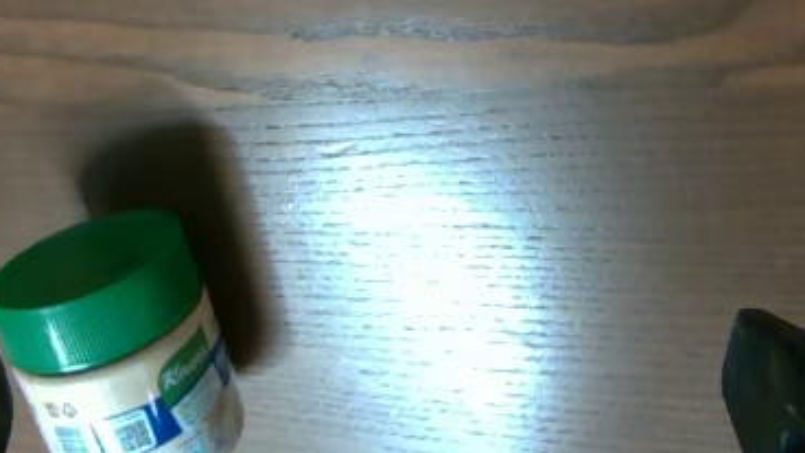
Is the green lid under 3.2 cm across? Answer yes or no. No
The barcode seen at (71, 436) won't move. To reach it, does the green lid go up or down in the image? Down
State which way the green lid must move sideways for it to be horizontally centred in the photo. Right
